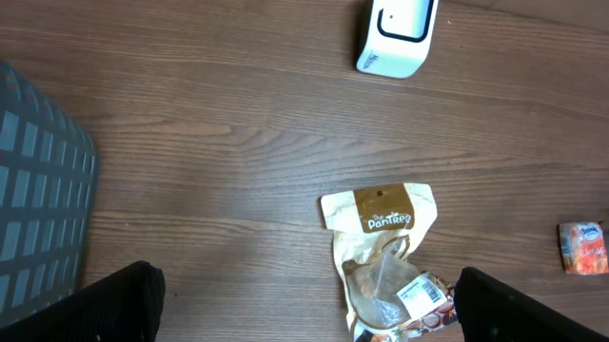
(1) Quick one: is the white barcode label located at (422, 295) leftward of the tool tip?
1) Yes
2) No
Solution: 2
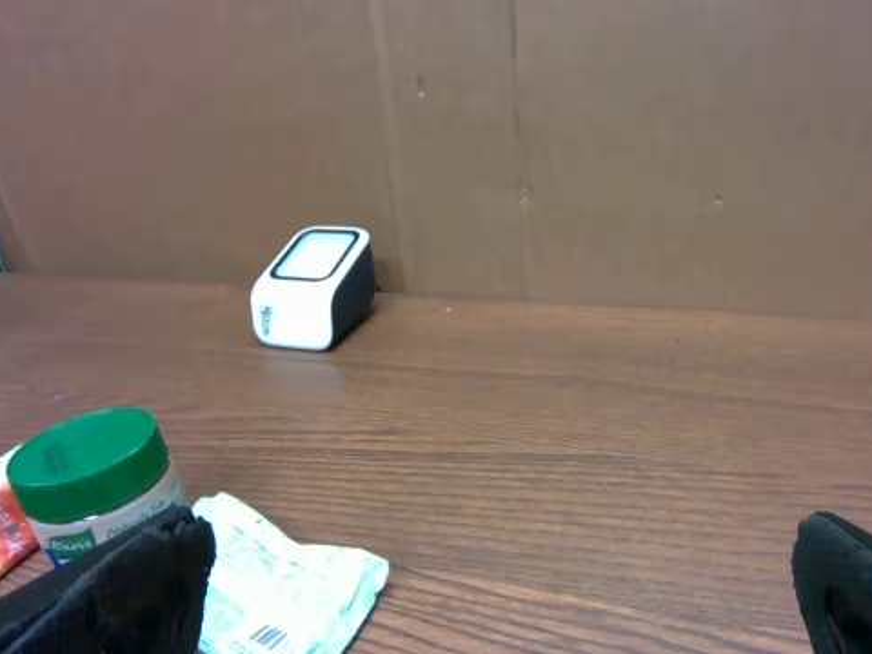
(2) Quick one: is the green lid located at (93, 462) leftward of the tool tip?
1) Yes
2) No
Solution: 1
